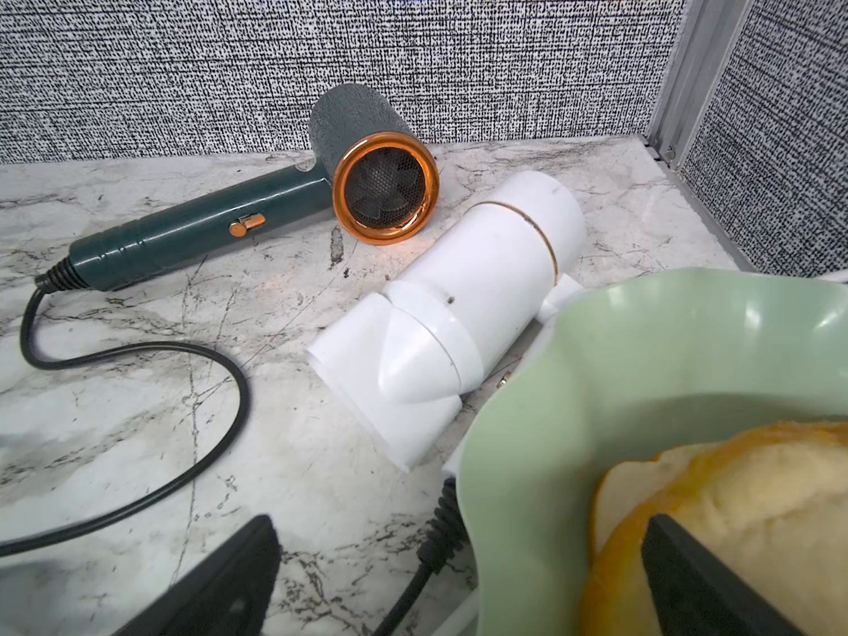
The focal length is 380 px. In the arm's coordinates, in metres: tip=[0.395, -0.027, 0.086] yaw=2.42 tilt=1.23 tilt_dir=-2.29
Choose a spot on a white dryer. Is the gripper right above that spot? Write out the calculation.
White dryer: pixel (463, 304)
Where the gripper would land: (465, 553)
Error right in the picture ~ -0.002 m
Error up in the picture ~ 0.094 m
Picture right, in the arm's axes = (cos(yaw), sin(yaw)) = (cos(2.42), sin(2.42)) = (-0.751, 0.661)
Picture up, in the arm's axes = (-sin(yaw), cos(yaw)) = (-0.661, -0.751)
Move = error right * picture right + error up * picture up = -0.002 * (-0.751, 0.661) + 0.094 * (-0.661, -0.751) = (-0.061, -0.072) m
New position = tip + move = (0.395, -0.027) + (-0.061, -0.072) = (0.334, -0.099) m
Distance to move = sqrt((-0.061)**2 + (-0.072)**2) = 0.094 m
Lined up (within 0.02 m)? 0.094 >= 0.02, so no
